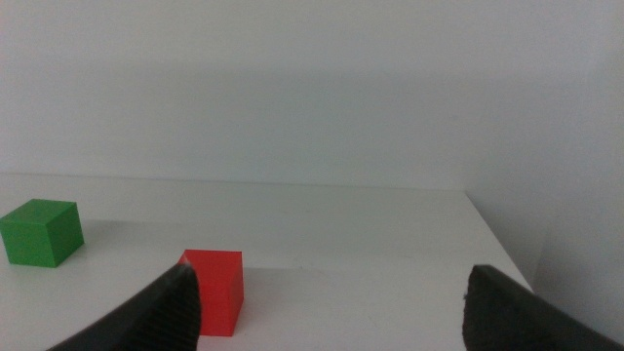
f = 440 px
**Question:** If the red cube at (217, 264) were pushed a little toward the left edge of the frame, would it get farther from the centre?
1. yes
2. no
**Answer:** 1

**Question:** With pixel columns counted from the left edge, is the centre column minus the red cube at (217, 264)'s column positive or negative?
1. positive
2. negative
**Answer:** 1

**Question:** Taking rightward in the camera view as positive, is the sideways position of the green cube at (40, 228) minus that of the gripper negative or positive?
1. positive
2. negative
**Answer:** 2

